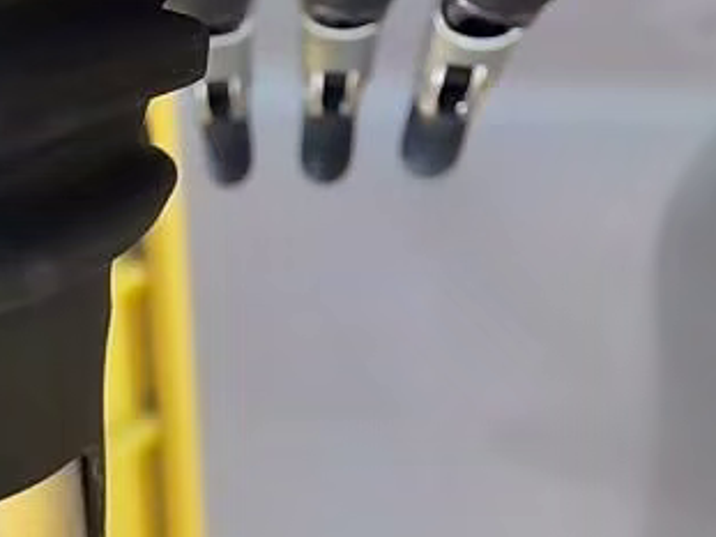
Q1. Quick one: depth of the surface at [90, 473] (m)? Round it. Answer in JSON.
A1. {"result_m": 0.09}

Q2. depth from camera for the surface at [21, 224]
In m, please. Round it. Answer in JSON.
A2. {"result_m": 0.06}

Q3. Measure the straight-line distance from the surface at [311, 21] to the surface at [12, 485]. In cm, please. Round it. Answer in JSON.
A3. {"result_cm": 11}

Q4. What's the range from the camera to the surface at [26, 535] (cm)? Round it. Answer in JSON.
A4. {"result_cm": 9}

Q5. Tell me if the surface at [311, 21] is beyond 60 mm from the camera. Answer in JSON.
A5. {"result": true}

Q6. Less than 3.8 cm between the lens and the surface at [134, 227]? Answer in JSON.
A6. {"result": false}

